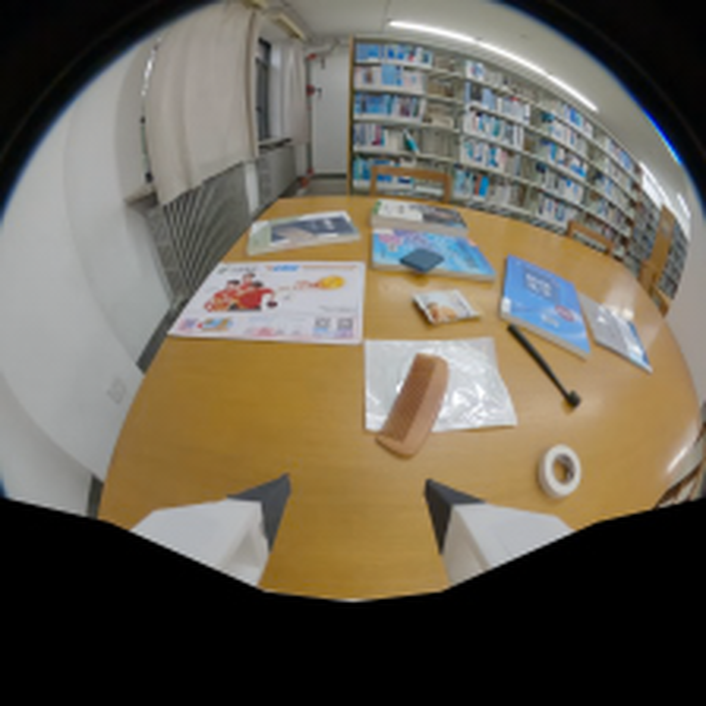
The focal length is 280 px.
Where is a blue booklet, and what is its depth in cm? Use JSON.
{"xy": [543, 304], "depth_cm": 43.7}
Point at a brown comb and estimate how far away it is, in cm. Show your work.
Pixel: (414, 408)
Edges: (399, 396), (436, 414)
Apparent span = sqrt((436 - 399)^2 + (414 - 396)^2) = 41 px
True span ≈ 4.6 cm
Distance from the camera = focal length * true span / apparent span = 280 * 4.6 / 41 = 31.4 cm
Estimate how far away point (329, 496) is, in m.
0.23
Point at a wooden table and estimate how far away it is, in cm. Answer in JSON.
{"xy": [237, 442], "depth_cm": 26.6}
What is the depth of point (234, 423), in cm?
28.2
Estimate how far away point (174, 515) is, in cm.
6.8
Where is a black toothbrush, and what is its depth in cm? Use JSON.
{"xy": [543, 367], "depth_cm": 33.8}
